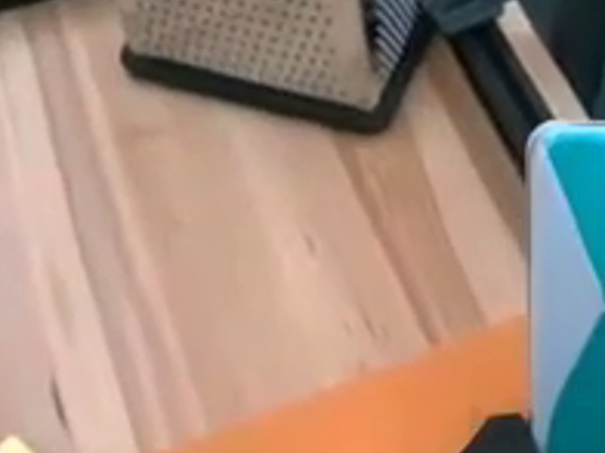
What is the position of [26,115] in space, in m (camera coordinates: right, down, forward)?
(-0.117, -0.048, 0.475)

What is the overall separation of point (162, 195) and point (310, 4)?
0.338 feet

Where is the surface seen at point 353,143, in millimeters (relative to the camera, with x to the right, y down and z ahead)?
(24, -36, 447)

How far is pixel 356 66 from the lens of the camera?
1.389ft

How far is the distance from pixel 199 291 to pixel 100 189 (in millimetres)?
68

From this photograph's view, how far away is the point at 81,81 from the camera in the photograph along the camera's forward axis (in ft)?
1.583

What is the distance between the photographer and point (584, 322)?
0.089m

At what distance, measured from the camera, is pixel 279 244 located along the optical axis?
0.422 meters

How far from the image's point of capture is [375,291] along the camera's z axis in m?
0.404

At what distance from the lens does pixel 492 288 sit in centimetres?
39.8

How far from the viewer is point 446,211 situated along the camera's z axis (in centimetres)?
42.1

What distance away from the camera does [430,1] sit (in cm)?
45.2

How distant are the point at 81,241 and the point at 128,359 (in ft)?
0.195

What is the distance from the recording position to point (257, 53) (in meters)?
0.440

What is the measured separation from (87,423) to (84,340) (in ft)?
0.115

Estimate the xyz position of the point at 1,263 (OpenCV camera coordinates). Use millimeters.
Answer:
(-117, 16, 433)
